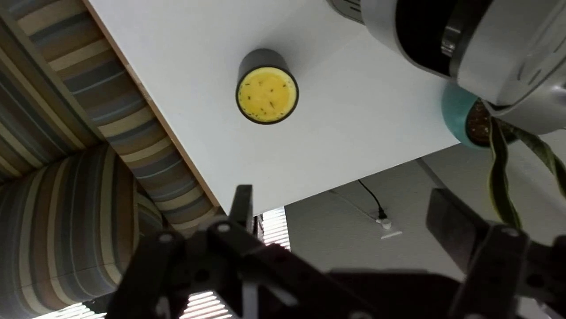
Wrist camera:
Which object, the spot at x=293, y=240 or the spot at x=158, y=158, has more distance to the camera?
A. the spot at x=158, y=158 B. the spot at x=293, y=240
B

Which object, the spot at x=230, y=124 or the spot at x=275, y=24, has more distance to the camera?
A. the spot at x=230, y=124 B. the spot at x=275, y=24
A

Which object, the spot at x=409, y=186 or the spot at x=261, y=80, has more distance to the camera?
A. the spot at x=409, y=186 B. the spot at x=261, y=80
A

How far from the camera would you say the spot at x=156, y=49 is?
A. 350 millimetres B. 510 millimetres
B

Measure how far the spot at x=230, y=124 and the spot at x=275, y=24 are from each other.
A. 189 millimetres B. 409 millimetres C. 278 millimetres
A

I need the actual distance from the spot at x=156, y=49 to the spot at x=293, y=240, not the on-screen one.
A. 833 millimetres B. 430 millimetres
A

